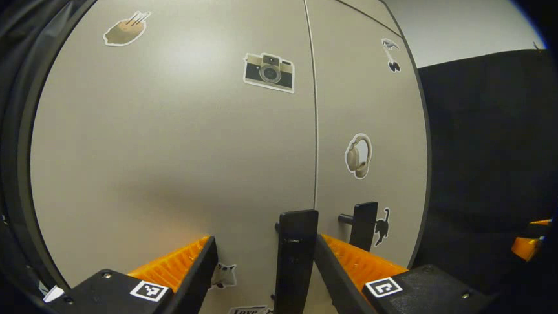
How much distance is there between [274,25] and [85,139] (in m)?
0.212

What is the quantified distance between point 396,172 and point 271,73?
20.2 cm

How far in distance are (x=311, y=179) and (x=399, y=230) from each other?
188 mm

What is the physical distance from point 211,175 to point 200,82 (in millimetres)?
82

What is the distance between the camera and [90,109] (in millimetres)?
103

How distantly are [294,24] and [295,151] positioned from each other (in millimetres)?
160

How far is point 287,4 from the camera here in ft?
0.605

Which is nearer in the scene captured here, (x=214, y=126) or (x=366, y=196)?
(x=214, y=126)

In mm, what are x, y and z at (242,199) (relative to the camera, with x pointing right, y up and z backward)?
(-27, -37, -151)

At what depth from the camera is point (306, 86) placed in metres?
0.183

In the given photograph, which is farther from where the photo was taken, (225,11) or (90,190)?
(225,11)

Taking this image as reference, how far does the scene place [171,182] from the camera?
0.426ft

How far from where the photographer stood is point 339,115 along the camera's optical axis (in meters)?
0.197

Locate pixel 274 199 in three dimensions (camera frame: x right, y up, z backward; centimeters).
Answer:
(-0.3, -3.9, -16.2)

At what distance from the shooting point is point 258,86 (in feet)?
0.531

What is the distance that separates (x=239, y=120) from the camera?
154 mm

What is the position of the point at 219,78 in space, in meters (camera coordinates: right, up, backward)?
(-0.046, 0.071, -0.148)

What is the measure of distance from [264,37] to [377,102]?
157mm

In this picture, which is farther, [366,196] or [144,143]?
[366,196]

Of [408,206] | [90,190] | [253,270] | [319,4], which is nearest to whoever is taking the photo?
[90,190]

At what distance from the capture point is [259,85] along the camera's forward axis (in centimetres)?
16.3

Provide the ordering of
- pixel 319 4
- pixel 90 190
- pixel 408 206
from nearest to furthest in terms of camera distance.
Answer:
pixel 90 190 → pixel 319 4 → pixel 408 206

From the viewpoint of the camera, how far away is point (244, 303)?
144 millimetres
